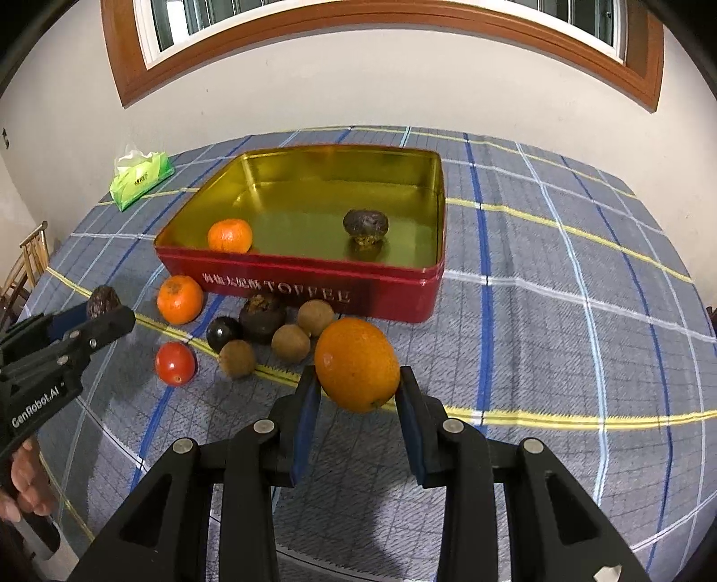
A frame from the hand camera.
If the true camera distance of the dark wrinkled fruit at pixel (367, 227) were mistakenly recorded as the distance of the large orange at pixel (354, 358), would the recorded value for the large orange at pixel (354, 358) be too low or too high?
too high
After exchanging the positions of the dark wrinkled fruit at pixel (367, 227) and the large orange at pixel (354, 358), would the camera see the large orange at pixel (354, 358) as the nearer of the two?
no
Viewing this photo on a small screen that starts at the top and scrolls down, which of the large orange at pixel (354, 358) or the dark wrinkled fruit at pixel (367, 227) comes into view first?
the dark wrinkled fruit
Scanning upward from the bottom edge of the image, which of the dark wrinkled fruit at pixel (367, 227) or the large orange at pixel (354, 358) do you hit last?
the dark wrinkled fruit
